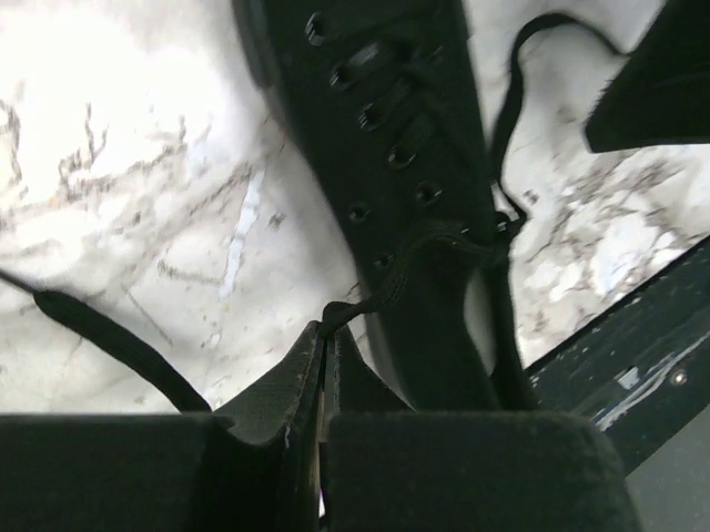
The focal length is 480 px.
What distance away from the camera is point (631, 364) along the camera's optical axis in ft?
1.040

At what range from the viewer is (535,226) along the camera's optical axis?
10.30 inches

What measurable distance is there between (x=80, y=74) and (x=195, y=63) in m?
0.040

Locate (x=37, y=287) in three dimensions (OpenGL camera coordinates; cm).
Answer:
(-11.9, -0.8, -17.8)

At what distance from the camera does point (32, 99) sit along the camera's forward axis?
16.6 cm

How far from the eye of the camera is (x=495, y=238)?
0.524ft

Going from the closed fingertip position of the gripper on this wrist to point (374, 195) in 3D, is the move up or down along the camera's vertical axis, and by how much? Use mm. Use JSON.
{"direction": "up", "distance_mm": 46}

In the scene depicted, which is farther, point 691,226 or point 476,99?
point 691,226

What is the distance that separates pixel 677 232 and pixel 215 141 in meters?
0.288

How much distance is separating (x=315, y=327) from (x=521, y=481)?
0.350ft

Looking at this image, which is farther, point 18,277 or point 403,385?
point 403,385

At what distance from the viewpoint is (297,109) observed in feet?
0.554

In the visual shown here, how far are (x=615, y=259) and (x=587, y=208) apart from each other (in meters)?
0.042

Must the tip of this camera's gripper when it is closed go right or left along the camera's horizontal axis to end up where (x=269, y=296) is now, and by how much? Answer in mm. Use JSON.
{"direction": "left", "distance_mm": 30}

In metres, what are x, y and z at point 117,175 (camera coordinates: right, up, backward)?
(-0.090, 0.034, -0.180)

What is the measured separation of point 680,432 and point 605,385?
98 millimetres

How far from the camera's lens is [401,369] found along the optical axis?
20.6 centimetres

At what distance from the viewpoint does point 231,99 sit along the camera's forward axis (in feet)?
0.624

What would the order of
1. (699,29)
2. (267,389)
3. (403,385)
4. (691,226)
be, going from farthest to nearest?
1. (691,226)
2. (403,385)
3. (699,29)
4. (267,389)

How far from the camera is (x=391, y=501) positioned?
0.030 m

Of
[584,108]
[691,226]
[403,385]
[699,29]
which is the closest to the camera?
[699,29]

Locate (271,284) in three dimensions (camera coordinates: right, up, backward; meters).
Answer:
(-0.037, -0.008, -0.212)

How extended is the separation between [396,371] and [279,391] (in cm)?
12.8

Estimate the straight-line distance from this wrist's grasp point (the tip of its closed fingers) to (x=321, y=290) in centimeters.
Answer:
7.4

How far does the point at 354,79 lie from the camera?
6.30 inches

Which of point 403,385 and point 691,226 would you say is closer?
point 403,385

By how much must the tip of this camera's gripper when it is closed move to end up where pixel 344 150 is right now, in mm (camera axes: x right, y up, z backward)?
(4, 61, -22)
